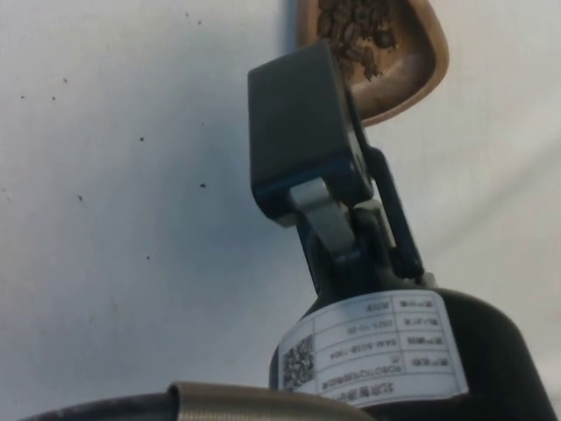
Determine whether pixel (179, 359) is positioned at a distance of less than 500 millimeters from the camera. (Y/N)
Y
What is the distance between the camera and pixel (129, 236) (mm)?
321 millimeters
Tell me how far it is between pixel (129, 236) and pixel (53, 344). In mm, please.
105 millimeters
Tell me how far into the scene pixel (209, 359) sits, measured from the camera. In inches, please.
15.9 inches
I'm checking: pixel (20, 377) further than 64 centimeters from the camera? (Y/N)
N
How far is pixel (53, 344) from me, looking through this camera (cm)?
36.2 centimeters
